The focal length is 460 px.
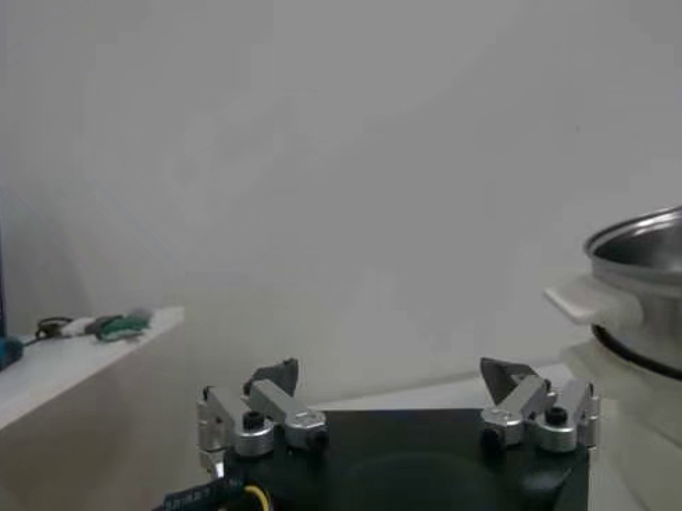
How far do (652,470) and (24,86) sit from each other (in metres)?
0.904

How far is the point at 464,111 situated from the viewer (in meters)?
0.615

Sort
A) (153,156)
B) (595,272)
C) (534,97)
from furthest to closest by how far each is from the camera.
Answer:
1. (153,156)
2. (534,97)
3. (595,272)

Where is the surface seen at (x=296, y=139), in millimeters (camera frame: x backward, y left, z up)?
(-657, 62, 165)

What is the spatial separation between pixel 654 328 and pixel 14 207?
861mm

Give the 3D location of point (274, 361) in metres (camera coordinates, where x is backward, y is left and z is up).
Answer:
(-0.727, 0.104, -0.168)

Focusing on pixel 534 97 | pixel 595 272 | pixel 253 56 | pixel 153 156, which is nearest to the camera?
pixel 595 272

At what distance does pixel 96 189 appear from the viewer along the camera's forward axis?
0.717m

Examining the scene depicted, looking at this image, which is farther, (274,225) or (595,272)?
(274,225)

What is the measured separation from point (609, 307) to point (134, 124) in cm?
66.4

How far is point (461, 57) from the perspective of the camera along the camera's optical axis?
1.980 ft

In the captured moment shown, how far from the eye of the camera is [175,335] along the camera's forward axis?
2.432 ft

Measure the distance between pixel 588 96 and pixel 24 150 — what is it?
0.826m

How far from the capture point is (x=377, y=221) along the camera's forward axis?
0.661 m

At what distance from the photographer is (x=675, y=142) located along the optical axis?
1.900ft

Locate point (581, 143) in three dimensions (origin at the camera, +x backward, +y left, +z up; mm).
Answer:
(-598, -326, 151)

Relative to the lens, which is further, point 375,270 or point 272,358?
point 272,358

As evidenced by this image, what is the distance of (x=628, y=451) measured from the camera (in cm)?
37.5

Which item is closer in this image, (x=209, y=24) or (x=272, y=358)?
(x=209, y=24)

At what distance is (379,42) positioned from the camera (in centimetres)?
61.7

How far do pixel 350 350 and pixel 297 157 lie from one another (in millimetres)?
300

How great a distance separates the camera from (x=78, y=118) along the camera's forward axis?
2.300ft

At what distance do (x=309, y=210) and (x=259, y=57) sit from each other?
22.3cm
